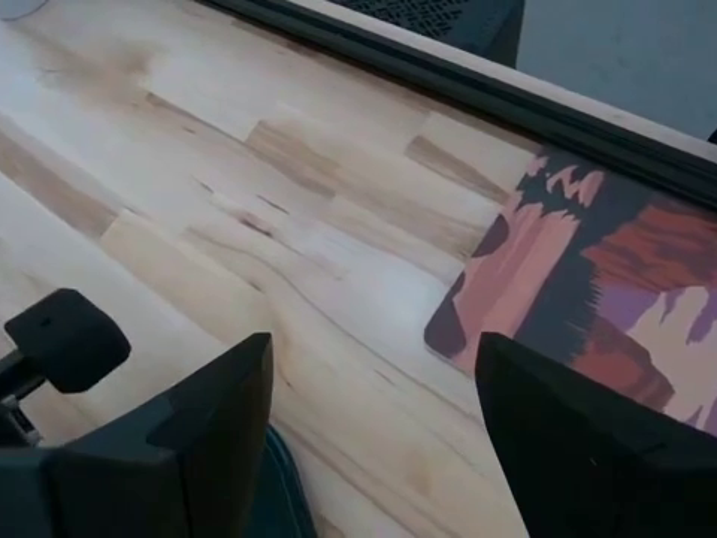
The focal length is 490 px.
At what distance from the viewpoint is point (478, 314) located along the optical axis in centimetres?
29.9

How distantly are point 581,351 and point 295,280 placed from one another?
0.599 ft

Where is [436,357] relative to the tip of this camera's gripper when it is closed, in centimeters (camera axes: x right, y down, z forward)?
(4.3, 3.5, 19.2)

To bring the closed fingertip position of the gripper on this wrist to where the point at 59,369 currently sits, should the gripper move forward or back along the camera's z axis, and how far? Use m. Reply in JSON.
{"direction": "forward", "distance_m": 0.118}

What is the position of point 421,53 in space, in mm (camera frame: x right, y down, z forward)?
(45, -155, 356)

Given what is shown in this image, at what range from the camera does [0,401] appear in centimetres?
22.5

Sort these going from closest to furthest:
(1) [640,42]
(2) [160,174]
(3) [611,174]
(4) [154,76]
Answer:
(3) [611,174] < (2) [160,174] < (4) [154,76] < (1) [640,42]

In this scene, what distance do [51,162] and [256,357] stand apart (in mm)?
425

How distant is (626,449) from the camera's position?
0.061 metres

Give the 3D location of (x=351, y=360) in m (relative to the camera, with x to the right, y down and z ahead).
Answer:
(-0.005, 0.059, 0.311)

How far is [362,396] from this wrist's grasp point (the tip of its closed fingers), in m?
0.202

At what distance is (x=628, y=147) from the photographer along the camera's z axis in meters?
0.307

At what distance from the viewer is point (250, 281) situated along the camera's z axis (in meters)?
0.341

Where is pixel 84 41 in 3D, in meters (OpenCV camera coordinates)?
(-0.266, -0.221, 0.457)

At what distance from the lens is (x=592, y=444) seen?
6.7 cm

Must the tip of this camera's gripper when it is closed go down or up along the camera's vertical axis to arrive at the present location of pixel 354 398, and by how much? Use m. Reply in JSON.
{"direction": "down", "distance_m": 0.061}

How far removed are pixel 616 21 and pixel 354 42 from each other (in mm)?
1314

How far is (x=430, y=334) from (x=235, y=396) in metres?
0.233

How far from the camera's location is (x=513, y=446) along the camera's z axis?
9.0cm

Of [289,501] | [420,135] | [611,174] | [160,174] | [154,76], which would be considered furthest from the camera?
[154,76]

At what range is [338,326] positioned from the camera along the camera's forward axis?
0.320 m

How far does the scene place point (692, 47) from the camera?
1307 millimetres

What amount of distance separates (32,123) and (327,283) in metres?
0.333

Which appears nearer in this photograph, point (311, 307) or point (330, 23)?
point (311, 307)

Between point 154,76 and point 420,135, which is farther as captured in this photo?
point 154,76

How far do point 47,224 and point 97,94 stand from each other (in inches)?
5.07
